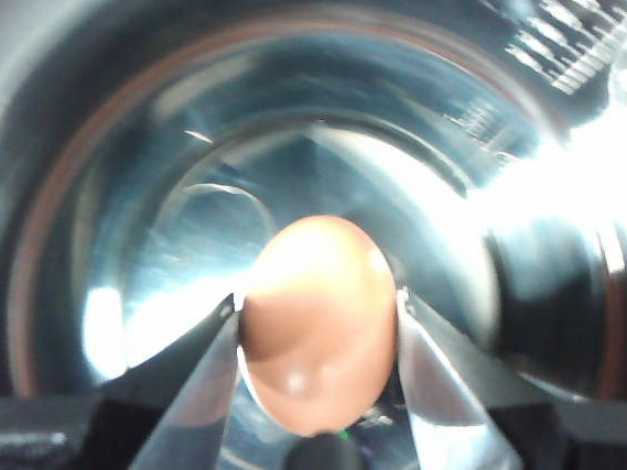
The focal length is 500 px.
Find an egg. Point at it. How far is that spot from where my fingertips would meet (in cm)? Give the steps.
Where the fingertips would meet: at (318, 305), depth ≈ 13.4 cm
Egg: at (319, 310), depth ≈ 11.8 cm
Ahead = object depth - fingertip depth = 11.8 - 13.4 = -1.6 cm
Right of the fingertips ≈ 0.0 cm
Down from the fingertips ≈ -0.2 cm
Straight-line distance = sqrt(ahead^2 + right^2 + down^2) = sqrt((-1.6)^2 + 0.0^2 + (-0.2)^2) = 1.6 cm
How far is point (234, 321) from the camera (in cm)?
12.1
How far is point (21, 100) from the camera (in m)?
0.143
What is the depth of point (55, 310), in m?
0.170
